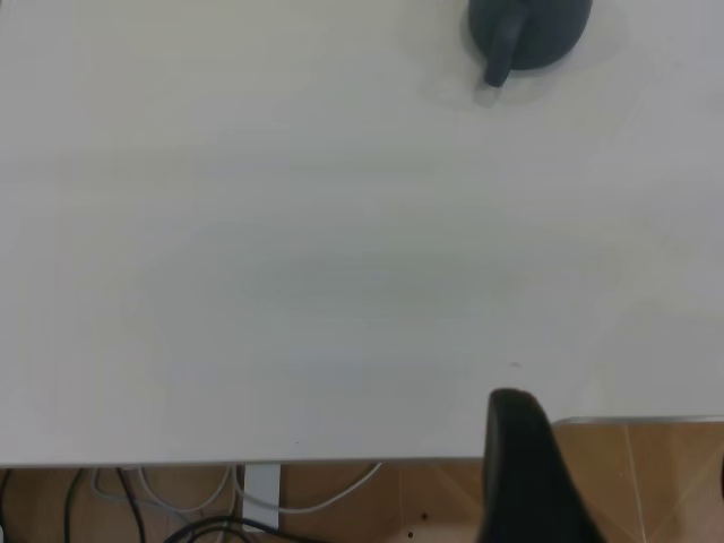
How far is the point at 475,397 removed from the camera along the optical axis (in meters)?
0.431

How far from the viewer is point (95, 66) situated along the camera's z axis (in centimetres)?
51.1

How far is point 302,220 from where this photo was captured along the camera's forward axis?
471 millimetres

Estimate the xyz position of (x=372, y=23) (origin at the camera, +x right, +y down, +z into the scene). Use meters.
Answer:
(0.003, -0.195, 0.529)

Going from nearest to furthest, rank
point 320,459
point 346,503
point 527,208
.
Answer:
point 320,459 < point 527,208 < point 346,503

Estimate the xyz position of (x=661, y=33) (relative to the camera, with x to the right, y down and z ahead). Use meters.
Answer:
(0.220, -0.187, 0.529)

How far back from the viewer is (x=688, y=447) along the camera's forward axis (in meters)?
1.338

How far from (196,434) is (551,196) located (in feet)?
0.925

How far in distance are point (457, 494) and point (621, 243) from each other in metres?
0.940

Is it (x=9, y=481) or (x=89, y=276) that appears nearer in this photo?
(x=89, y=276)

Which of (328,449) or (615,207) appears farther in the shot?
(615,207)

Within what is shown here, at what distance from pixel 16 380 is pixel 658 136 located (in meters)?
0.458

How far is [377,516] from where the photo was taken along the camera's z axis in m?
1.301

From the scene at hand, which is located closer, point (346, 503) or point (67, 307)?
point (67, 307)

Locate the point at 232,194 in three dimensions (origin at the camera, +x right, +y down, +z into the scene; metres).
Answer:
(-0.094, -0.059, 0.477)

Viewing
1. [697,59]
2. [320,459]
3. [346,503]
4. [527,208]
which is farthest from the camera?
[346,503]

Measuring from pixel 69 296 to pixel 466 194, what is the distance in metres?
0.271

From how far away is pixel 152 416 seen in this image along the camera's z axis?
1.387 feet

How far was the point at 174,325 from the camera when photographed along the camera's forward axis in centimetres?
44.3

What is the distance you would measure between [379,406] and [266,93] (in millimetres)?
242

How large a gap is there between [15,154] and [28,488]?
105.3 cm

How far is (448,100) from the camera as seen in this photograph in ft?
1.659

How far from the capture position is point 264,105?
0.502m
